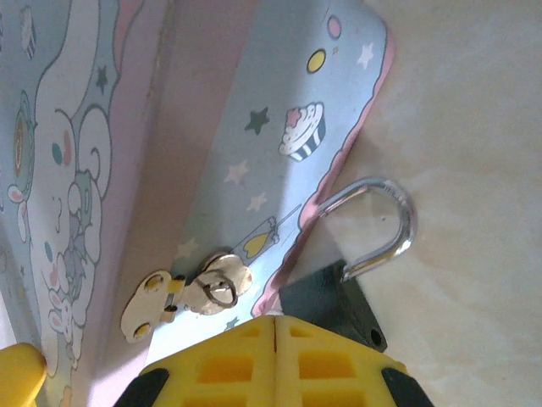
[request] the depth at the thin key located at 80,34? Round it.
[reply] thin key not visible
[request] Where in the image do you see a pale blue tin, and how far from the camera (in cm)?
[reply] 255,162, 8 centimeters
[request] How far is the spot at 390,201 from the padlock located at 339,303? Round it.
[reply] 4 centimeters
